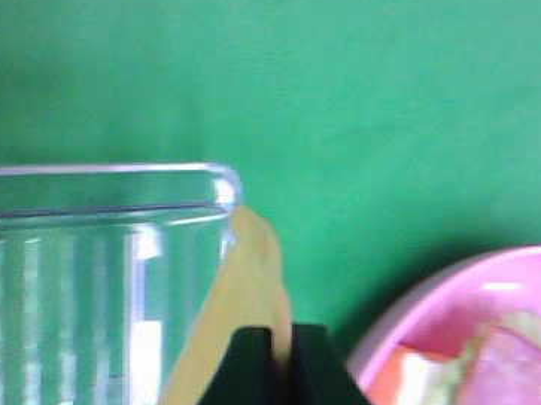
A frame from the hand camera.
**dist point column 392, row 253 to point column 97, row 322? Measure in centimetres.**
Approximately 12.4 cm.

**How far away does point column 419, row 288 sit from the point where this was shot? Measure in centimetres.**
Approximately 28.7 cm.

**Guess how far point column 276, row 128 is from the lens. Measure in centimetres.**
Approximately 27.9 cm.

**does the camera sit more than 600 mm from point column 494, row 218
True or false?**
False.

